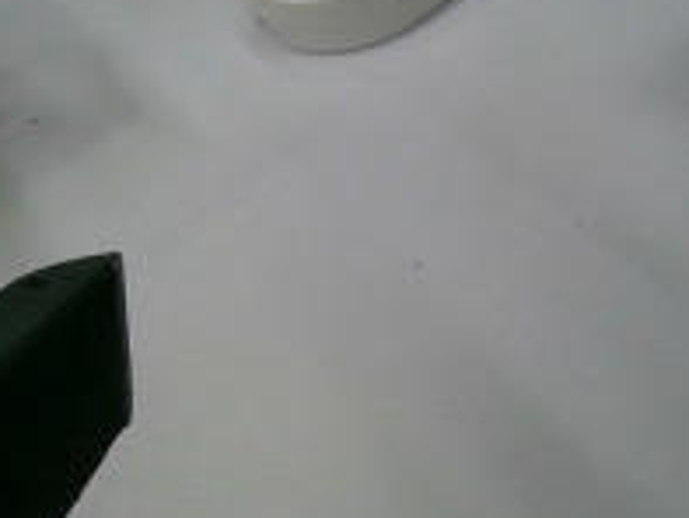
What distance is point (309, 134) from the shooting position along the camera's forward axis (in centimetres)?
31.1

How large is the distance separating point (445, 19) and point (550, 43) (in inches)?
1.99

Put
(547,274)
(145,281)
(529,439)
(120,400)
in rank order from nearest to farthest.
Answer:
(120,400), (529,439), (547,274), (145,281)

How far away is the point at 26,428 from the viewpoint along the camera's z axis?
77 mm

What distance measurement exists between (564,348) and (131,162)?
203 mm

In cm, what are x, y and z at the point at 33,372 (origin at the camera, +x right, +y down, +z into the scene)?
(-3.1, 1.1, 7.8)

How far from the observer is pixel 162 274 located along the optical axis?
0.292 m

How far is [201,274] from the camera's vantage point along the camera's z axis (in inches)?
11.26

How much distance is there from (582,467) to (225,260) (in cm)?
14.6

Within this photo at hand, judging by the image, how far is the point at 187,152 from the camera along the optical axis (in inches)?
12.88

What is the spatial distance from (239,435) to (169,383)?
0.115 feet

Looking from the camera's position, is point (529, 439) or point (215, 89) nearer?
point (529, 439)

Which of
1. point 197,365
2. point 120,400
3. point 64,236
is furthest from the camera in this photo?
point 64,236

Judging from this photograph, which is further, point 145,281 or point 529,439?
point 145,281

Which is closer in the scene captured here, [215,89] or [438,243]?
[438,243]

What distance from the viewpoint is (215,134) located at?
1.075 ft

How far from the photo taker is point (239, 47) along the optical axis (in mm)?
358

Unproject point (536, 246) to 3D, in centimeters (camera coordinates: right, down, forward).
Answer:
(6.4, -0.4, 24.9)

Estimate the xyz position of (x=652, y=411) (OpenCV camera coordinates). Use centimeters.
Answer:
(8.6, 4.2, 20.8)

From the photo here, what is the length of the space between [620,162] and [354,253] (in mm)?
98

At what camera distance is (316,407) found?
9.49 inches

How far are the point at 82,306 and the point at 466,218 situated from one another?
0.191 meters

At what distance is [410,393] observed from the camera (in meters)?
0.234
